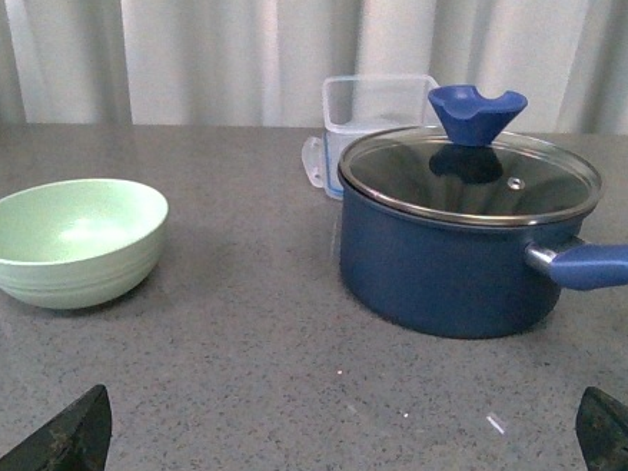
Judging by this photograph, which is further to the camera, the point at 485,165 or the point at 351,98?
the point at 351,98

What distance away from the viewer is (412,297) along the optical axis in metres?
0.365

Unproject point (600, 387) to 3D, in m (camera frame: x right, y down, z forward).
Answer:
(0.169, 0.090, 0.338)

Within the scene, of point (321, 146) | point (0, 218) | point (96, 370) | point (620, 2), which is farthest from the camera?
point (620, 2)

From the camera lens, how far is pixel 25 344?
1.159ft

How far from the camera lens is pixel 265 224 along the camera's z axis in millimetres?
520

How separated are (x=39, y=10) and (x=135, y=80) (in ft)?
0.455

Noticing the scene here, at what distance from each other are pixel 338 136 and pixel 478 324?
9.61 inches

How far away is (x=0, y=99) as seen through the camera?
2.593ft

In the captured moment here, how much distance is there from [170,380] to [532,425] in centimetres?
20.5

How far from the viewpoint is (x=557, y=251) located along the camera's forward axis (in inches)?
13.04

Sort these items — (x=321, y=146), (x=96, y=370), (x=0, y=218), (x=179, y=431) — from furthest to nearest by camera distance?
(x=321, y=146), (x=0, y=218), (x=96, y=370), (x=179, y=431)

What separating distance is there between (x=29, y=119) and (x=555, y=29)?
706 millimetres

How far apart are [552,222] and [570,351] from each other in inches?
3.68

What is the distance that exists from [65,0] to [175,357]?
1.856 ft

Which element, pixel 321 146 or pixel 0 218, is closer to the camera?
pixel 0 218

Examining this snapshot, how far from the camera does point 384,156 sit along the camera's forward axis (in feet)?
1.345

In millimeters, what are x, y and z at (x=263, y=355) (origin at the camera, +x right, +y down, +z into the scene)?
(-31, 75, 352)

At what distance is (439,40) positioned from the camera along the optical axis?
748mm

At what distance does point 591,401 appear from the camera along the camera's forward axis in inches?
3.85

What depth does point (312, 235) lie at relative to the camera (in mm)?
501

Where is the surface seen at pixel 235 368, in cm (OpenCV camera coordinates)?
(-4.8, 8.1, 34.1)

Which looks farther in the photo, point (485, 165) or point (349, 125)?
point (349, 125)
